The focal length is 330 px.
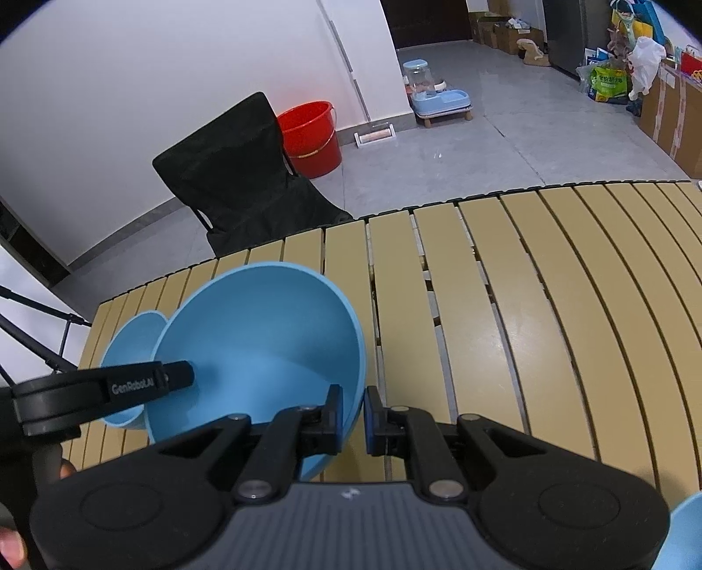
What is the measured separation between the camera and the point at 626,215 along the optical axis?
0.295m

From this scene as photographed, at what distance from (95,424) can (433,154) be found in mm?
1470

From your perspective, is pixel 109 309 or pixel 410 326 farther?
pixel 109 309

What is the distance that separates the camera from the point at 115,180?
1.506 meters

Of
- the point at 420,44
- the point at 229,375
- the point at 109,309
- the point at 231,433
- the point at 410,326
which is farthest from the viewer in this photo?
the point at 420,44

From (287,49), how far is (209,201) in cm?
90.5

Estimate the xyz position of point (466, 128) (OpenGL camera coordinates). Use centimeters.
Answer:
(55.0, 92.6, -133.6)

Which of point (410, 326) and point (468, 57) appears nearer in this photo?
point (410, 326)

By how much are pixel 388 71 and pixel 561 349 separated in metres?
1.490

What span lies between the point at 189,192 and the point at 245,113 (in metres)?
0.265

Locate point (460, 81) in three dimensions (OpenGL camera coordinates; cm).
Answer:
(72.1, 159.8, -170.1)

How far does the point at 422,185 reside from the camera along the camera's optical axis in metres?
1.183

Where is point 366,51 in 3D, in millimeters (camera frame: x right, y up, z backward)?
(55, 1184, -1095)

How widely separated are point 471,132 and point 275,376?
1.570 m

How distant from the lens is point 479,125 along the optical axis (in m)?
1.328

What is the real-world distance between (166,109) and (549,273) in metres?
1.808

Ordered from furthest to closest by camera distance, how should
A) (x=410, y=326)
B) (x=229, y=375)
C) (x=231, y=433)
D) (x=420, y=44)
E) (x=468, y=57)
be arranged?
1. (x=420, y=44)
2. (x=468, y=57)
3. (x=410, y=326)
4. (x=229, y=375)
5. (x=231, y=433)

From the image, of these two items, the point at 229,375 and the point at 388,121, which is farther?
the point at 388,121

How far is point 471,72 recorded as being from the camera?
1.781 metres

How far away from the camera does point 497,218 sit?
1.149 feet

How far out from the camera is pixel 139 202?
1689 millimetres

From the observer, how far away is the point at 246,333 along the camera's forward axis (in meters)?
0.196

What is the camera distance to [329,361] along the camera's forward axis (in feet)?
0.613
